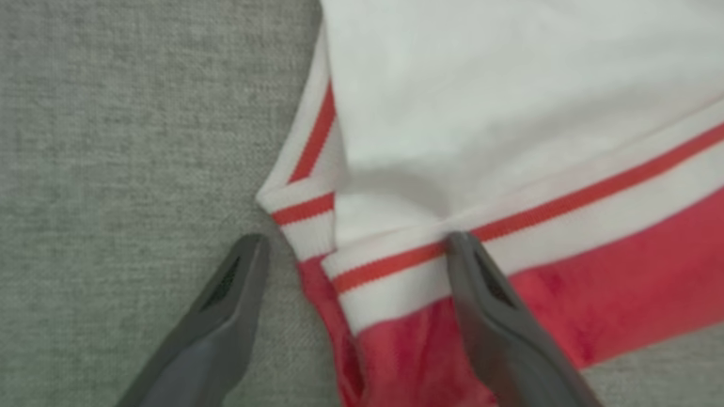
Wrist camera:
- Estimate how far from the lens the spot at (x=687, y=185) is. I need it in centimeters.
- That's 10.6 centimeters.
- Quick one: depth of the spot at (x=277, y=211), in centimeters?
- Roughly 9.3 centimeters.
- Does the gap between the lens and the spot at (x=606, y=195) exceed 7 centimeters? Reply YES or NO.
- YES.
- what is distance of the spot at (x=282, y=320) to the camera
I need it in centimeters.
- The spot at (x=282, y=320) sits about 9.2 centimeters away.
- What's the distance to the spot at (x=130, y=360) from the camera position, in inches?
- Looks like 3.4 inches.
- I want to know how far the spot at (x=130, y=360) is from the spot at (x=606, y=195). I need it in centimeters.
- I'd say 10.6 centimeters.
